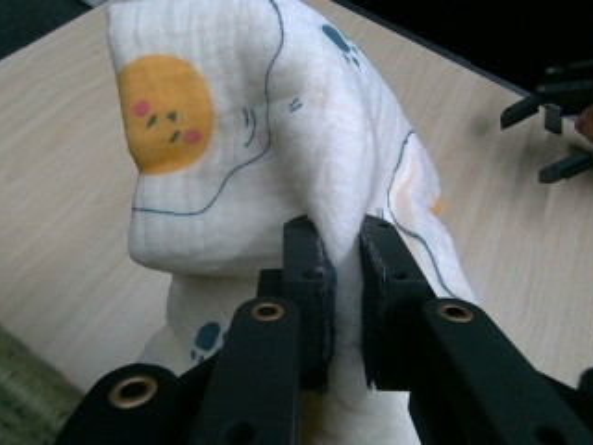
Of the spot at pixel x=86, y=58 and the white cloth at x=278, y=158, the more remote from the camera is the spot at pixel x=86, y=58.
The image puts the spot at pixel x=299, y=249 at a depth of 8.7 cm.
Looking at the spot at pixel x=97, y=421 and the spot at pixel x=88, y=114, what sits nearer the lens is the spot at pixel x=97, y=421.
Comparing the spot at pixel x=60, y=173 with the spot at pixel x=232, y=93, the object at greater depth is the spot at pixel x=60, y=173.
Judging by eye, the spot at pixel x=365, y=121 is 9.5 cm from the camera.
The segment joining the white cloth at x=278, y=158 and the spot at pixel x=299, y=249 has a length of 2.6 cm.
